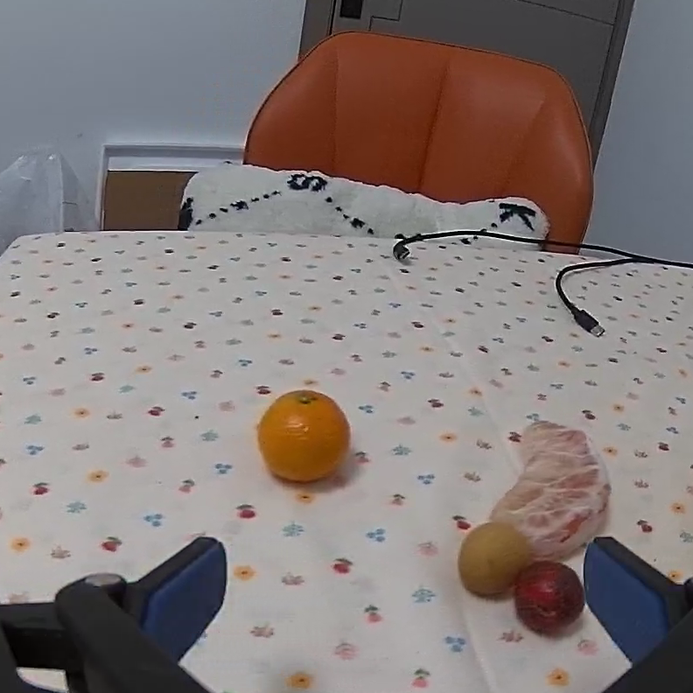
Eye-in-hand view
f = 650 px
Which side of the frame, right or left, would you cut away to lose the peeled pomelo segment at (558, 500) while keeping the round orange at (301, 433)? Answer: right
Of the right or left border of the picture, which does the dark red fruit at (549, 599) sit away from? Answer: left
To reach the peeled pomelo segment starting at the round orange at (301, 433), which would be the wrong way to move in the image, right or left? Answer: left
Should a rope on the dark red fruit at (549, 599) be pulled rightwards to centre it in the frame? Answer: no
